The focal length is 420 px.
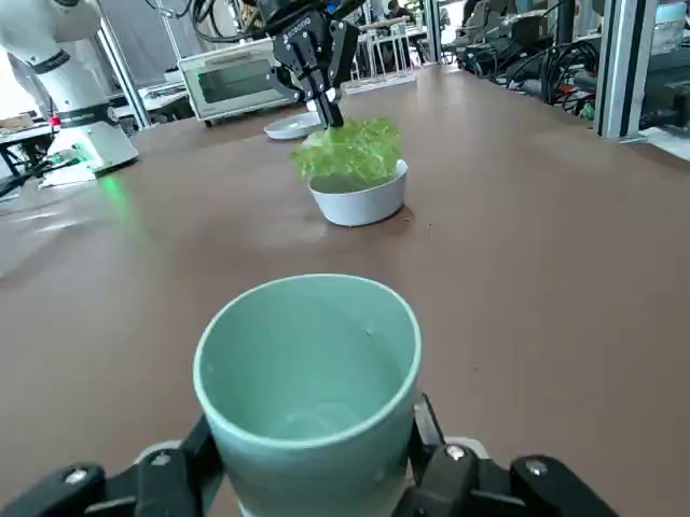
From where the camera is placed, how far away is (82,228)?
0.680 m

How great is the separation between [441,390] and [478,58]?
1213 mm

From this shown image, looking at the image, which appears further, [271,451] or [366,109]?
[366,109]

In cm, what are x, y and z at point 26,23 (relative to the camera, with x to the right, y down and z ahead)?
(-62.3, -46.2, 81.0)

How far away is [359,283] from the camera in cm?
13.2

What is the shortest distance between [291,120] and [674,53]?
30.21 inches

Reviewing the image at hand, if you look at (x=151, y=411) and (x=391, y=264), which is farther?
(x=391, y=264)

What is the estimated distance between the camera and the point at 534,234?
39.4 centimetres

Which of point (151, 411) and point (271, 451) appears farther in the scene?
point (151, 411)

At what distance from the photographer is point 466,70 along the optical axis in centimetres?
129.6

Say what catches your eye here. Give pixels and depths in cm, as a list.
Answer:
- green cup (308, 382): 15.4 cm

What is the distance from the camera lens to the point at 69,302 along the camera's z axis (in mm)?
464

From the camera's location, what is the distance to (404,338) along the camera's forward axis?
0.123 m

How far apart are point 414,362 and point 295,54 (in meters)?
0.486

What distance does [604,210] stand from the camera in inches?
16.05

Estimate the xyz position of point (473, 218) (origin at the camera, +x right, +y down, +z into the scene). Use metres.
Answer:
(0.136, -0.045, 0.446)

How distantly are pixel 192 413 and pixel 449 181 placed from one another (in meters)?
0.413

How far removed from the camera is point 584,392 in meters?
0.238
